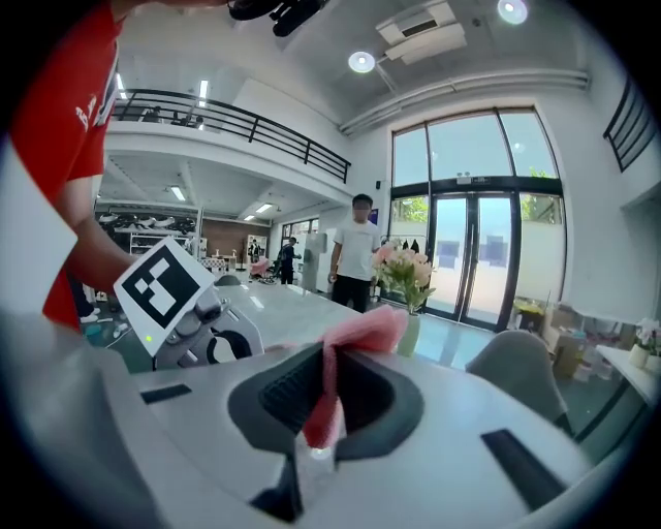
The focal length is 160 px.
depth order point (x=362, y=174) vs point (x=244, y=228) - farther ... point (x=244, y=228)
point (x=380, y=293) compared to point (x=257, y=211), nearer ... point (x=380, y=293)
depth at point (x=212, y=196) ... 3.88 m
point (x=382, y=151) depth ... 3.13 m
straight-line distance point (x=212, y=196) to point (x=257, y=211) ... 1.54 m
